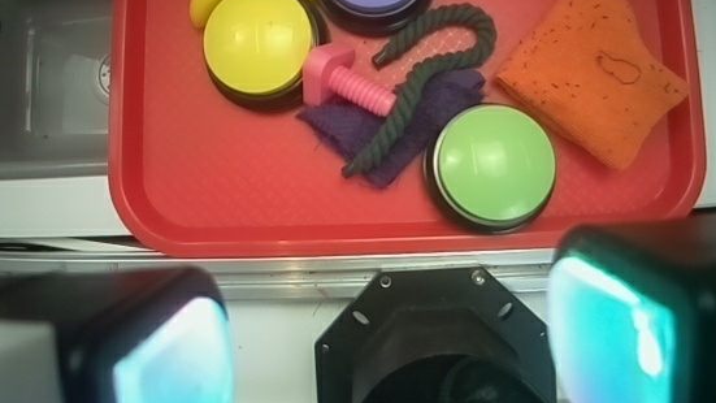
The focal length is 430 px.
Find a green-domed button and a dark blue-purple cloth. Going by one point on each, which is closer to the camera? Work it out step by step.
Green-domed button: pixel (495, 164), depth ~ 26.5 cm
Dark blue-purple cloth: pixel (348, 126), depth ~ 29.5 cm
Depths: 26.5 < 29.5
Closer to the camera: green-domed button
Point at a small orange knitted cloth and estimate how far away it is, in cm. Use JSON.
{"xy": [593, 70], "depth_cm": 28.1}
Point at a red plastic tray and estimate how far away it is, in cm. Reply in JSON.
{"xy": [155, 176], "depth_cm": 30.6}
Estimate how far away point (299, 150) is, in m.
0.306
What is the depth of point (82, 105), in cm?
31.7
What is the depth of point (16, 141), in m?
0.314
